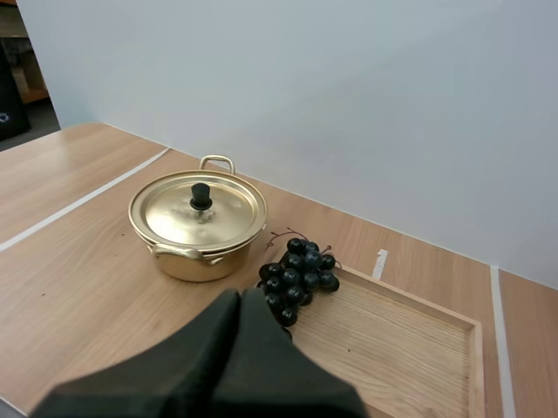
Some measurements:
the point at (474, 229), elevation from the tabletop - 2.0 inches
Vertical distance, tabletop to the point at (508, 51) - 11.3 inches
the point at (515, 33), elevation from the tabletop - 12.0 inches
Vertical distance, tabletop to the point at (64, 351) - 0.0 inches
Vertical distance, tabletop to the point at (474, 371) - 0.8 inches
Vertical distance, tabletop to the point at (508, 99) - 9.4 inches
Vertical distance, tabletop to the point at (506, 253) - 1.2 inches
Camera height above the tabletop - 13.5 inches
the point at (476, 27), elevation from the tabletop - 11.9 inches
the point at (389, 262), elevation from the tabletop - 0.0 inches
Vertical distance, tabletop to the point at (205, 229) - 2.9 inches
